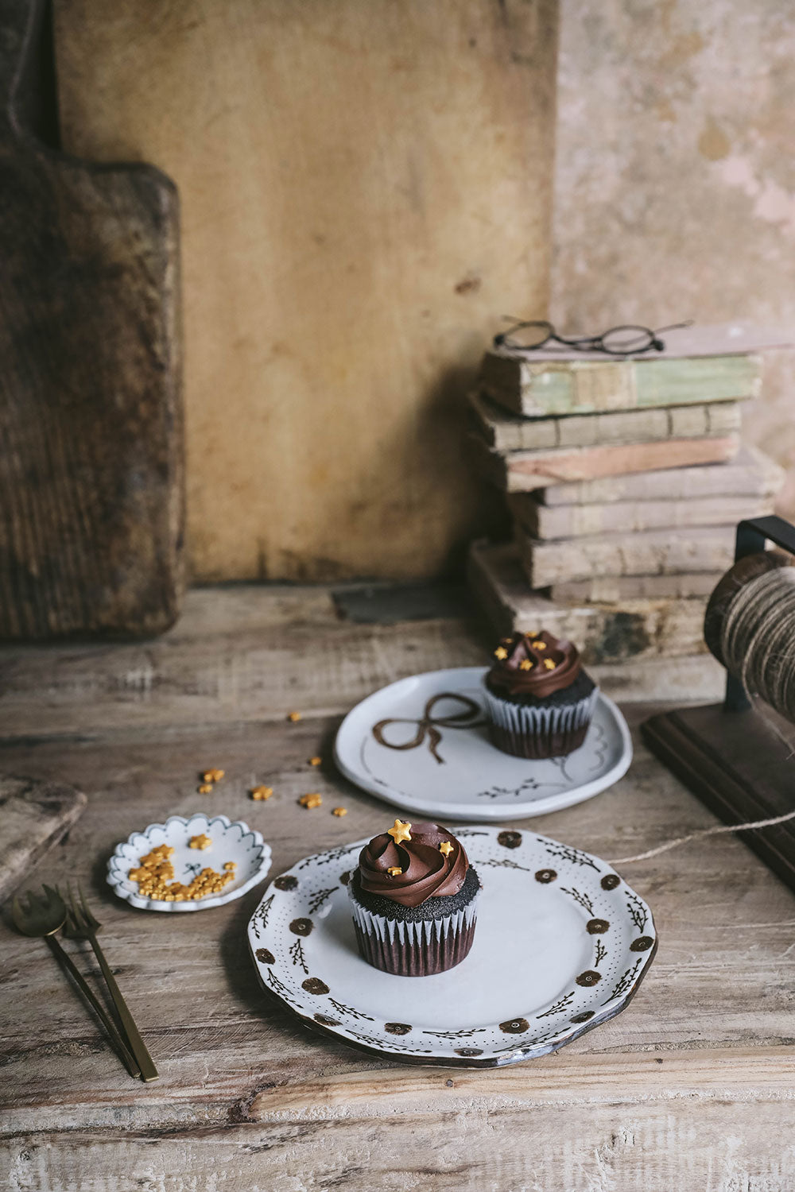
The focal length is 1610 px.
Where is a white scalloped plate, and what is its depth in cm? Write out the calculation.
Location: (506, 973)
Opposite edges: (255, 965), (656, 944)
Apparent span = √((656 − 255)² + (965 − 944)²) = 402 px
Real span ≈ 20.6 cm
Distance = focal length × real span ÷ apparent span = 1610 × 20.6 ÷ 402 = 82.5 cm
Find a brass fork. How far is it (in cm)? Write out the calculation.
Location: (87, 931)
Opposite edges: (71, 884), (154, 1079)
Apparent span = √((154 − 71)² + (1079 − 884)²) = 212 px
Real span ≈ 11.3 cm
Distance = focal length × real span ÷ apparent span = 1610 × 11.3 ÷ 212 = 85.8 cm
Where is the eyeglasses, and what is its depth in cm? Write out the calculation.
Location: (582, 343)
Opposite edges: (494, 338), (692, 324)
Apparent span = √((692 − 494)² + (338 − 324)²) = 198 px
Real span ≈ 14.2 cm
Distance = focal length × real span ÷ apparent span = 1610 × 14.2 ÷ 198 = 115.5 cm
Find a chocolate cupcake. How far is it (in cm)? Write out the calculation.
Location: (413, 900)
Opposite edges: (413, 975), (415, 824)
Apparent span = √((415 − 413)² + (975 − 824)²) = 151 px
Real span ≈ 7.7 cm
Distance = focal length × real span ÷ apparent span = 1610 × 7.7 ÷ 151 = 82.1 cm
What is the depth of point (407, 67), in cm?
115.9
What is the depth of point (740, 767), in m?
0.950
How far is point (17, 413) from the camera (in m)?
1.160
